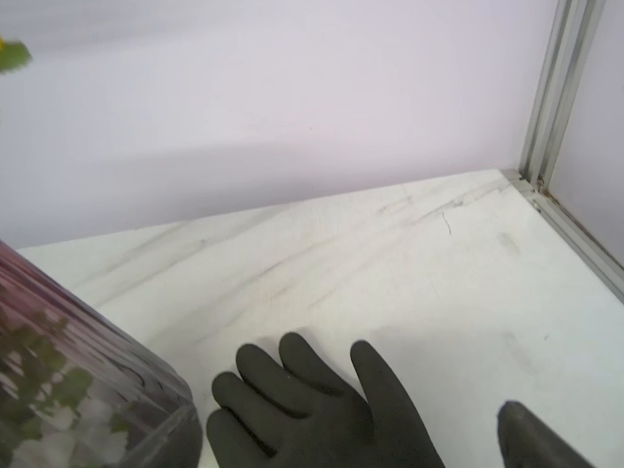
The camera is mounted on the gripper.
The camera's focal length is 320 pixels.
by how far is the black glove above or below the gripper axis in the wrist cam image
Use a full sentence. Answer: In the eye-in-hand camera, the up/down gap between the gripper's aim and the black glove is 11.3cm down.
Tell me whether the vase sits left of the fingers. Write 1 for yes and 0 for no. Answer: 1
How far is it, along the gripper's heading, from the fingertips to the black glove? Use a full sentence. Answer: Moving straight along its axis, the tool tip reaches the level of the black glove after 5.6cm.
